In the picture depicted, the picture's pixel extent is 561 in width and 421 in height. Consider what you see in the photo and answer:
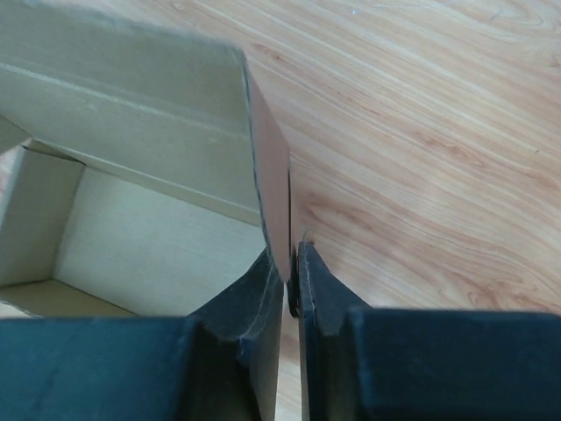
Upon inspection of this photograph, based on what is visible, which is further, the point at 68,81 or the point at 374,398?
the point at 68,81

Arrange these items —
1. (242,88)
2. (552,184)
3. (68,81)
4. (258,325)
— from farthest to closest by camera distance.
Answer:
(552,184) → (68,81) → (242,88) → (258,325)

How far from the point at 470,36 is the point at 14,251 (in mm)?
343

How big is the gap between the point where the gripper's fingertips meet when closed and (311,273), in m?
0.043

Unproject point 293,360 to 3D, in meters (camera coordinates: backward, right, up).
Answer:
(-0.257, 0.009, -0.102)

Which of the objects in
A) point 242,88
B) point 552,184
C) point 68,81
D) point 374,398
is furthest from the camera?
point 552,184

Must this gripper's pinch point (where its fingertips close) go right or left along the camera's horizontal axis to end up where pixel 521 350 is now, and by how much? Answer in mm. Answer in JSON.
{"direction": "right", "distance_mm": 23}

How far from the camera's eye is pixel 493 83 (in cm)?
26.3

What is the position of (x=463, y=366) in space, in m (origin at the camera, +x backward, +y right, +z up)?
(-0.031, 0.015, -0.013)

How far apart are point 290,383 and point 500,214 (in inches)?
7.30

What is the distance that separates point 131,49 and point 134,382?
0.083 metres

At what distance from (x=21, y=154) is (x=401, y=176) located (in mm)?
240

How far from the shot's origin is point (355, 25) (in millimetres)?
276

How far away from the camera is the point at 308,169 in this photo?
10.56 inches

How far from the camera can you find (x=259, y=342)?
0.219ft

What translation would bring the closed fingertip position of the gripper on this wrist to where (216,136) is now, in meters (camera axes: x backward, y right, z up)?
(0.023, -0.019, 0.042)

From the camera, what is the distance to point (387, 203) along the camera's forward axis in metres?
0.262

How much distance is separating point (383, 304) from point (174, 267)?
0.480 feet

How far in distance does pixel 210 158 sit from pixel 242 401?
0.342 ft

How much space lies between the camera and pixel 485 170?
0.847 feet

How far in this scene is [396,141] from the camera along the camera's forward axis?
0.870 feet

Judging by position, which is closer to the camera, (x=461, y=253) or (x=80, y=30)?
(x=80, y=30)

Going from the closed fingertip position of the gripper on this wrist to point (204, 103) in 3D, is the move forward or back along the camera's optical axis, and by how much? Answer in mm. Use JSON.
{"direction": "back", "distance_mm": 43}

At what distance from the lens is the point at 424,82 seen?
0.267m

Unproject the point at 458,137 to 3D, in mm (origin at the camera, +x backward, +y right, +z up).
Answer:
(-262, 126, 52)

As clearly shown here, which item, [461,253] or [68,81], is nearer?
[68,81]

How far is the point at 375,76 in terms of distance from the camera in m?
0.271
